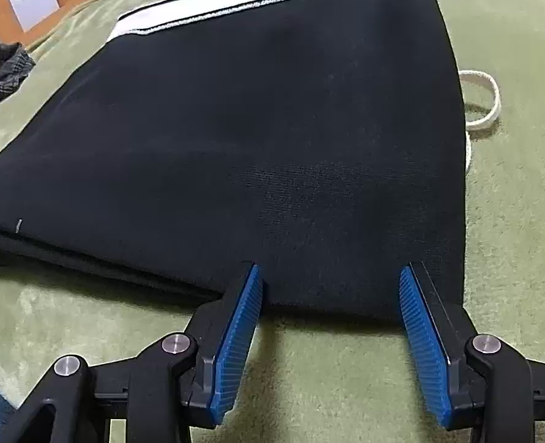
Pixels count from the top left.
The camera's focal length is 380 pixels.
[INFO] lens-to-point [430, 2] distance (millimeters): 160
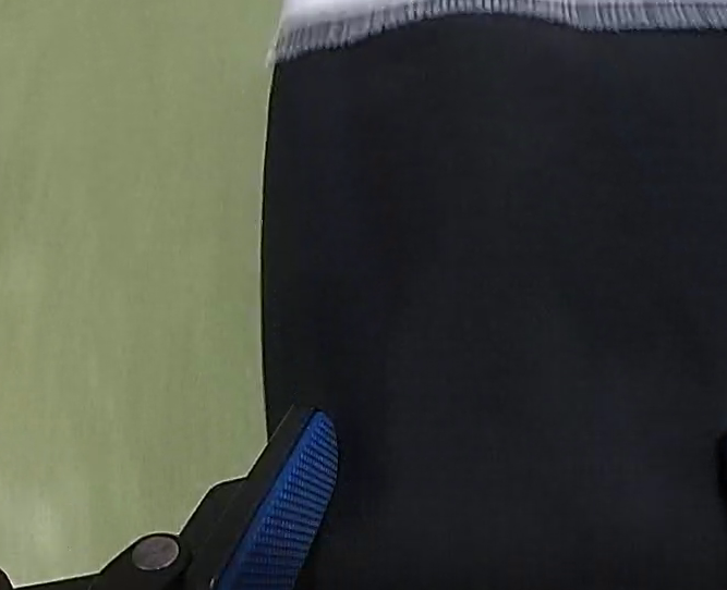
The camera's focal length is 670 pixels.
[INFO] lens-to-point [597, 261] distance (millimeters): 123
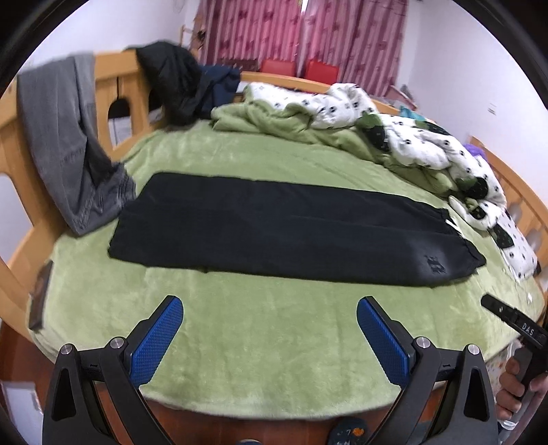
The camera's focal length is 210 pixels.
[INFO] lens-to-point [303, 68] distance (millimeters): 1710
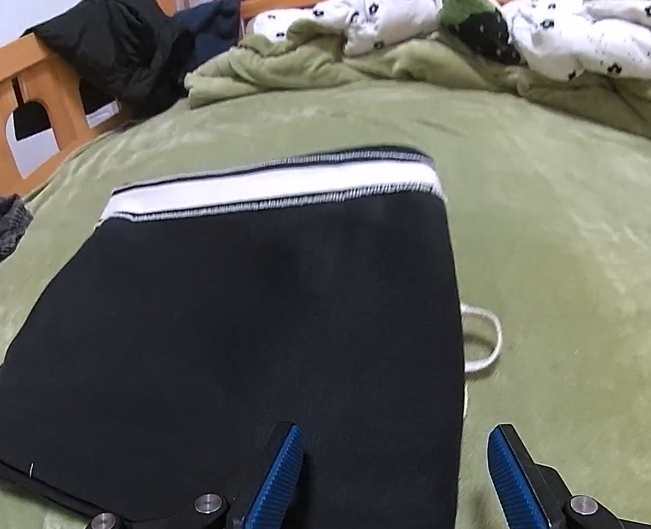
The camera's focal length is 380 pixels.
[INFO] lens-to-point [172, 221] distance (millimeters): 262
